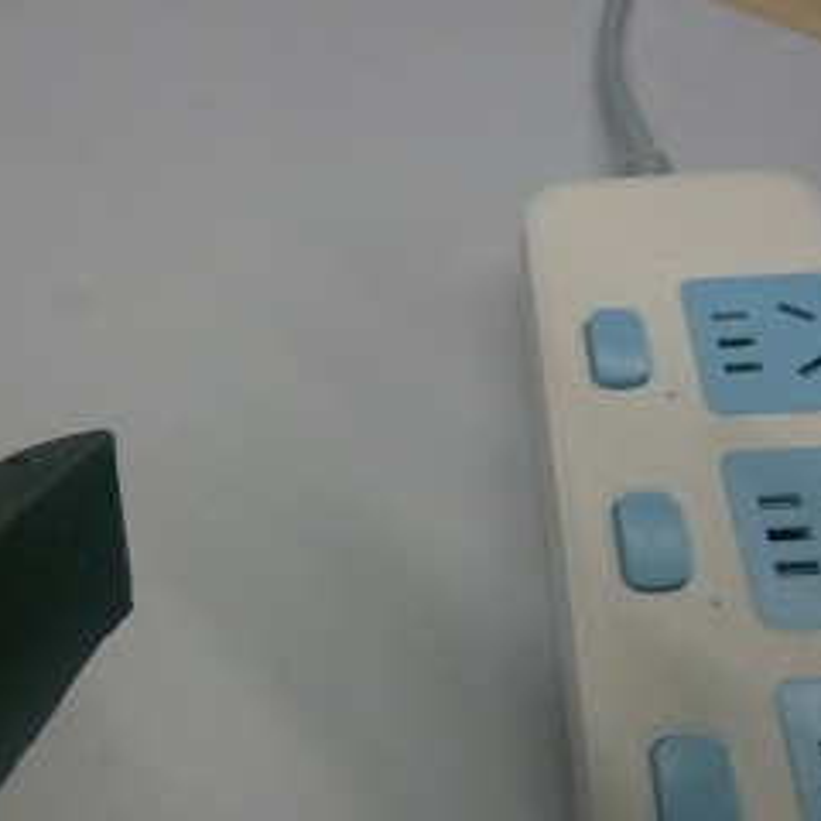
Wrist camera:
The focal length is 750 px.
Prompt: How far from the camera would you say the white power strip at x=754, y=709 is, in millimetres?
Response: 121 millimetres

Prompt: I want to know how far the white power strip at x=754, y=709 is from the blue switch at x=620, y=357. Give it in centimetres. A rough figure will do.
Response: 7 centimetres

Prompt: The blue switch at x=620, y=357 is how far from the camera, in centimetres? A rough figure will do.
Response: 15 centimetres

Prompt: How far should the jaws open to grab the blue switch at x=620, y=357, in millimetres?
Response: 12 millimetres

